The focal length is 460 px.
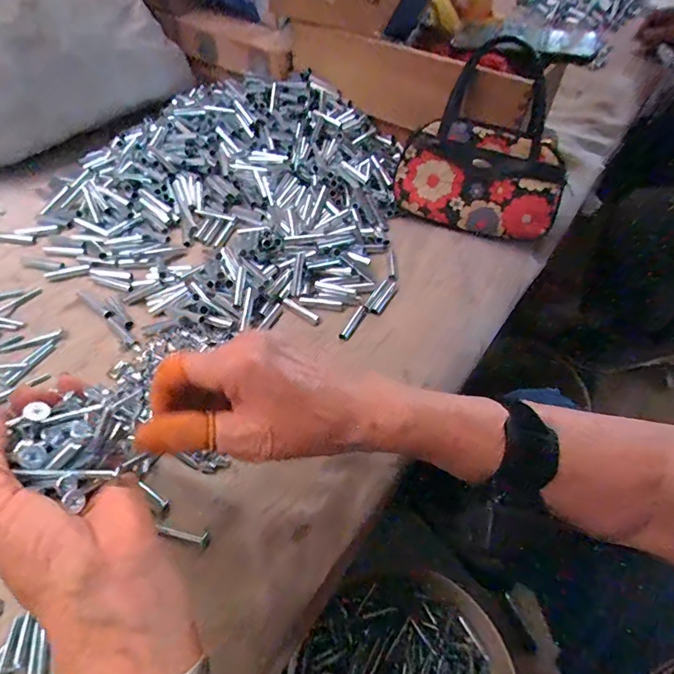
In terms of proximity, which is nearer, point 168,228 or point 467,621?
point 168,228

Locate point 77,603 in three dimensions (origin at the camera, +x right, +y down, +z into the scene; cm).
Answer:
(-11.6, 11.9, 20.6)

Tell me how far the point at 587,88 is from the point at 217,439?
0.926m

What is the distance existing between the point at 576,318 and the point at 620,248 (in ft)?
0.877

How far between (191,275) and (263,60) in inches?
13.72

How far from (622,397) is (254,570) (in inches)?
43.29

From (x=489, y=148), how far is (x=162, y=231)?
380 millimetres

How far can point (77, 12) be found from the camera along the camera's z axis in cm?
53.5

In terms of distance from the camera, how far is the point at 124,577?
0.223m

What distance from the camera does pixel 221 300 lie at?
0.465 meters

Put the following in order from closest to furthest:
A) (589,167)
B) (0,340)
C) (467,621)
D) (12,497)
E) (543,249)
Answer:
(12,497) → (0,340) → (543,249) → (467,621) → (589,167)

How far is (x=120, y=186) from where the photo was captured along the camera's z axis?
55.7 centimetres

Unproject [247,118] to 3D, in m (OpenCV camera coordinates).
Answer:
(-0.126, -0.305, 0.641)

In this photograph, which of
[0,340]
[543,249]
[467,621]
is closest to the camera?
[0,340]

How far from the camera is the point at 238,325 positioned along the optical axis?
456mm

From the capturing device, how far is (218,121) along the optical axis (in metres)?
0.628

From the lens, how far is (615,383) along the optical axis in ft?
3.662

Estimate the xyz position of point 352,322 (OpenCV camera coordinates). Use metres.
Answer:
(0.016, -0.015, 0.471)

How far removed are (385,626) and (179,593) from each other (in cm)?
42.9

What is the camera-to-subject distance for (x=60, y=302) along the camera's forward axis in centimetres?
47.3

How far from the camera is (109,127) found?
24.51 inches

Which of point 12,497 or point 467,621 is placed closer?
point 12,497
